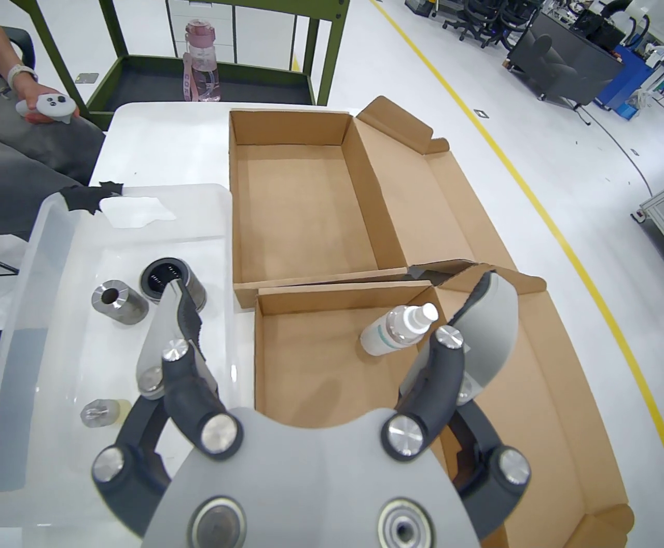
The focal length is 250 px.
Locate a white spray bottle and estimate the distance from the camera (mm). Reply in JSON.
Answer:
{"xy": [399, 330], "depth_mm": 232}

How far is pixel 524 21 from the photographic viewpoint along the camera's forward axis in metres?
2.48

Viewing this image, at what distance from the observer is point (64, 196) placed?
0.823 ft

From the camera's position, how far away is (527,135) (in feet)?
6.29

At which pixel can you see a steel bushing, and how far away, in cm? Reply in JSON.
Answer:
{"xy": [119, 300], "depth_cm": 25.6}

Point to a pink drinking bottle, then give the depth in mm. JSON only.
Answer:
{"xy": [198, 61], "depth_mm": 689}

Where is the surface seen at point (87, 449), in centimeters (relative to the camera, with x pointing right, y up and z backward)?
(-24.6, -19.3, -23.3)

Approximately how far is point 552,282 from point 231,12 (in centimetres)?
234.8

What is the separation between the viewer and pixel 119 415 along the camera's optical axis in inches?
9.61

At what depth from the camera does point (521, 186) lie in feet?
5.17

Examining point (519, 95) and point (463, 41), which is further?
point (463, 41)

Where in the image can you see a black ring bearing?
[160,273]

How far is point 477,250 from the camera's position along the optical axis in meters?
0.44

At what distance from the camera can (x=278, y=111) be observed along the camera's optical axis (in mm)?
412

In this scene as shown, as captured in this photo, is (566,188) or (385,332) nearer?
(385,332)

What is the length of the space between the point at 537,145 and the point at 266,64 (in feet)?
7.08

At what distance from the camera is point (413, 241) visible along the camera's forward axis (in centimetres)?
34.1

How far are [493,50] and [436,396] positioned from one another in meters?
4.41

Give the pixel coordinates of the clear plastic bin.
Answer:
(31, 291)

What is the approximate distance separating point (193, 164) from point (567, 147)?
114.35 inches

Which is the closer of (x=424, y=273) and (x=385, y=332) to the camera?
(x=385, y=332)

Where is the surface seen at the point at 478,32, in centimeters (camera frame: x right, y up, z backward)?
(192.0, 289.4, -283.3)
